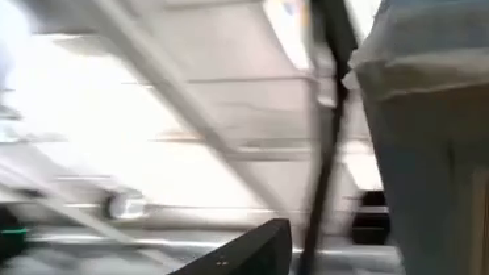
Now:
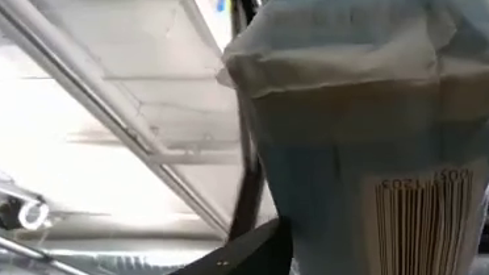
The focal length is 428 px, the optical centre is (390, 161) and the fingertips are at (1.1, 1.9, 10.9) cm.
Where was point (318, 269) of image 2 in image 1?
[421, 259]
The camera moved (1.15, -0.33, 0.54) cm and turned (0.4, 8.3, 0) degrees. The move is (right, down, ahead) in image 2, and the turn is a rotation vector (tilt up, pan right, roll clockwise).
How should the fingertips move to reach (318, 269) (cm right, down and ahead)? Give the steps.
Match in image 1: (421, 259)
Lens distortion: small
With the camera's turn undone = (421, 259) rotated by (-0.4, -8.3, 0) degrees = (359, 262)
Parallax in x = 359 - 318 = 41 px
Pixels from centre = 359 - 390 = -31 px
Depth = (focal length * move right - pixels from centre * move ahead) / parallax = (428 * 1.15 - (-31) * 0.54) / 41 = (492.2 - (-16.74)) / 41 = 508.94 / 41 = 12.4 cm
Right of the camera = (x - centre x) * depth / focal length = (318 - 390) * 12.4 / 428 = -2.1 cm
Down from the camera = (y - centre y) * depth / focal length = (269 - 161) * 12.4 / 428 = 3.1 cm
Offset = (right, down, depth) - fingertips = (-2.1, 3.1, 12.4) - (1.1, 1.9, 10.9) = (-3.2, 1.2, 1.5) cm
Between the fingers? maybe
